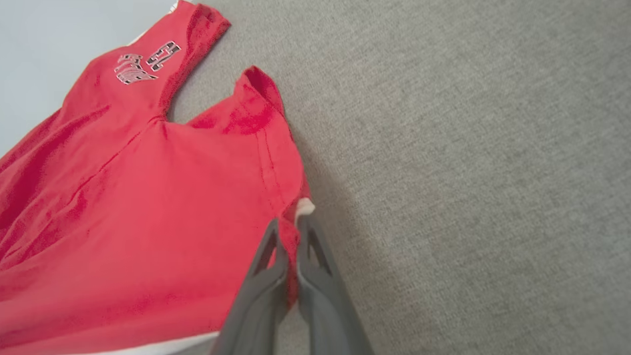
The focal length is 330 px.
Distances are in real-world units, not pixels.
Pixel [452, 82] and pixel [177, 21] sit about 9.5in from each other.
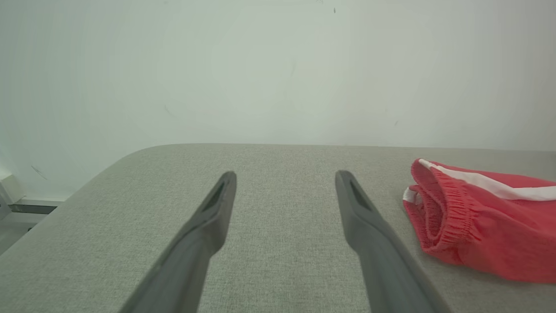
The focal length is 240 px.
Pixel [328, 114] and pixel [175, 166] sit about 15.8in from each other.
